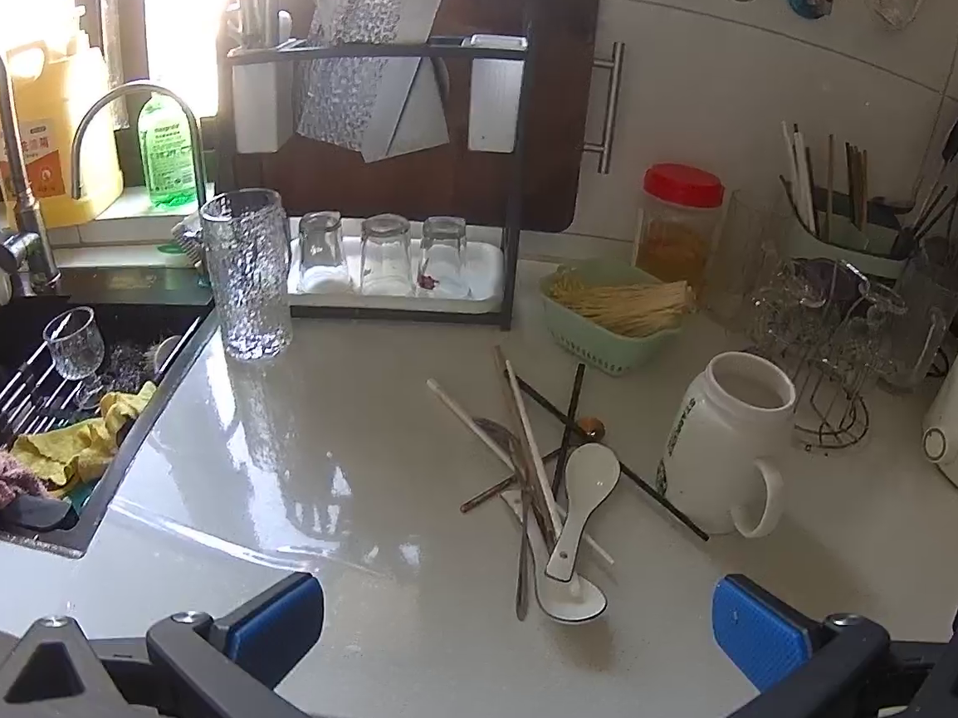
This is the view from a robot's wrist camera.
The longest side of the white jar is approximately 14.7 centimeters.
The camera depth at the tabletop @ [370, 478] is 49.8 centimeters.
